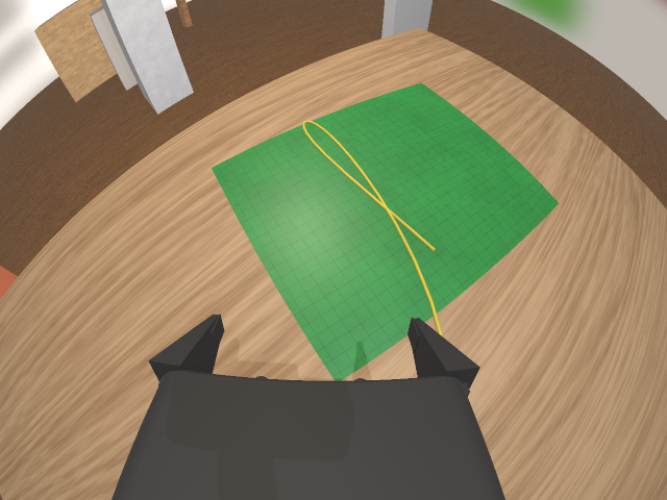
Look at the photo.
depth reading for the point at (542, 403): 22.1 cm
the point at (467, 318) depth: 26.7 cm
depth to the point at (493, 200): 32.9 cm
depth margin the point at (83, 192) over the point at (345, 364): 91.7 cm
